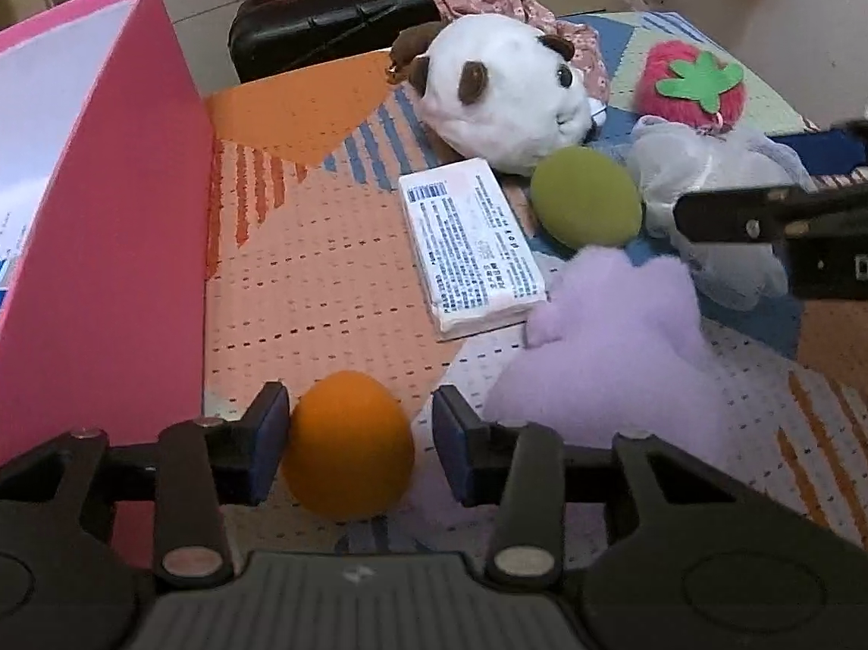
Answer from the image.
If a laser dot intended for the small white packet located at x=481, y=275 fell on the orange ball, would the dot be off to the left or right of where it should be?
left
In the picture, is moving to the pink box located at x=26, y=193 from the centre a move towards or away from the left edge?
towards
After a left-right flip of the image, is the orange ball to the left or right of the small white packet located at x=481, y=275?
right
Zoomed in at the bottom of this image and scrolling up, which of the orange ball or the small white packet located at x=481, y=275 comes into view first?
the orange ball
